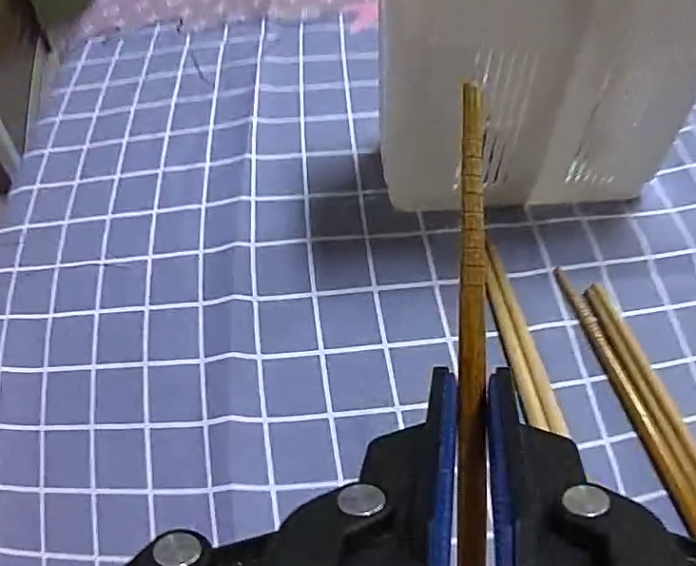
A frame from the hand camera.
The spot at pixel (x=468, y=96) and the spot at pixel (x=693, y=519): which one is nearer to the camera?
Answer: the spot at pixel (x=468, y=96)
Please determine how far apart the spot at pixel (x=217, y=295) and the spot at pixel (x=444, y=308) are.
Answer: 0.101 m
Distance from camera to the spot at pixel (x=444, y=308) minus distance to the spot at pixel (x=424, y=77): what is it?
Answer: 0.048 m
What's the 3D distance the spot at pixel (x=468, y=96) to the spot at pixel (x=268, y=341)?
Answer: 0.137 m
